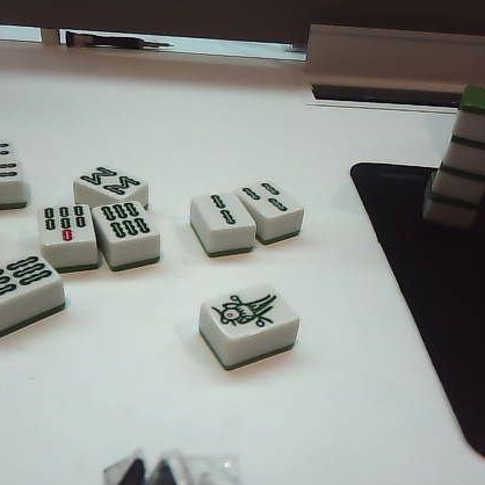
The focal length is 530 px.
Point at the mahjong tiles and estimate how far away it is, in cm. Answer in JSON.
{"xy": [248, 325], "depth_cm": 26.4}
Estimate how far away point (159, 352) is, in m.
0.276
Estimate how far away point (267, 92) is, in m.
0.595
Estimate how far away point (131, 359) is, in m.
0.271
